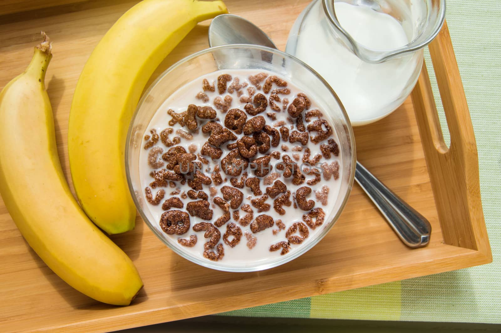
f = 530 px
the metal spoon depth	13.8 inches
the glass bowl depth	13.1 inches
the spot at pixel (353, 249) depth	13.9 inches
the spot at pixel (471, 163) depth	13.0 inches
